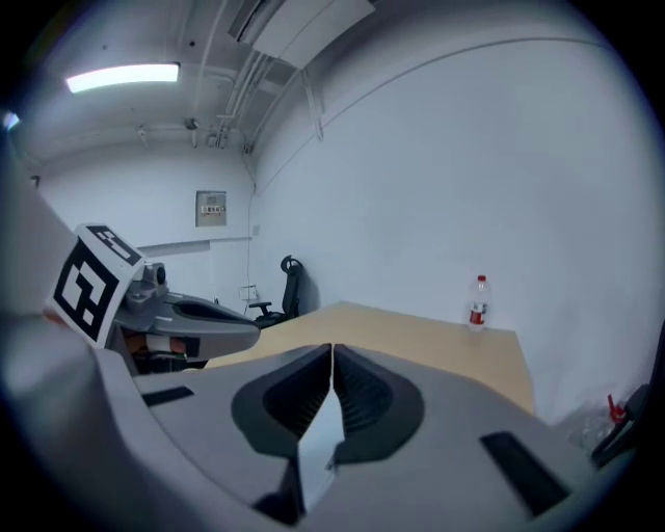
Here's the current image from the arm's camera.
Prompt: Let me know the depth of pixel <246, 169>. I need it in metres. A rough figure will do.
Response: 2.12

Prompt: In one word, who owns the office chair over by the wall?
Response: Unknown

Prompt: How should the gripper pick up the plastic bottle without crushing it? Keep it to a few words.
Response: Grip its middle gently, keeping it upright

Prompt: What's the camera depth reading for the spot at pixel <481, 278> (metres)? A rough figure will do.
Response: 0.49

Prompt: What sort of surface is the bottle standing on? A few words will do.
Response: A light wood-coloured tabletop

